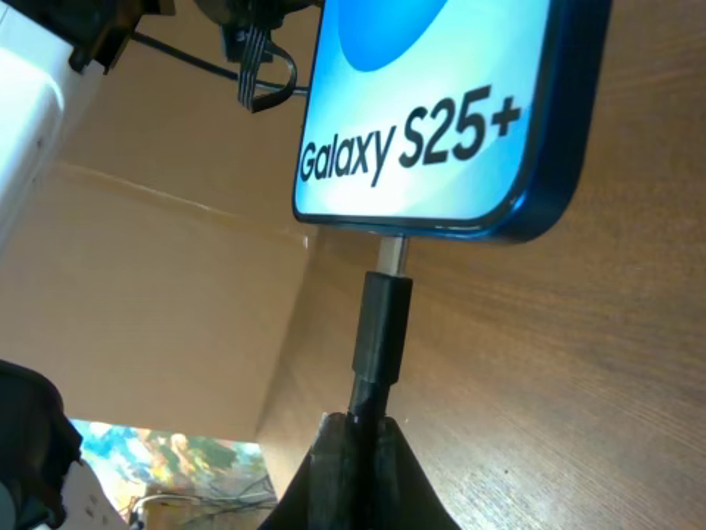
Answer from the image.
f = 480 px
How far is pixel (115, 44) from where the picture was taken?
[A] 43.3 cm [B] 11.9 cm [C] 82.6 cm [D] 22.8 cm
D
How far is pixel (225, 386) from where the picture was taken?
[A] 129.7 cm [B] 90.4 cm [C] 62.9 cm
B
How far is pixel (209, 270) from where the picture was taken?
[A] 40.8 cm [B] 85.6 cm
B
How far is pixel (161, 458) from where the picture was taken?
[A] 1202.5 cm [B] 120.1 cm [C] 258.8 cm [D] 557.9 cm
C
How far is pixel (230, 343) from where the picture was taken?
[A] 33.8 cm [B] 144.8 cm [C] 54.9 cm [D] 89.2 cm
D
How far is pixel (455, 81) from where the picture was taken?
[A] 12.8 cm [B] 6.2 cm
B
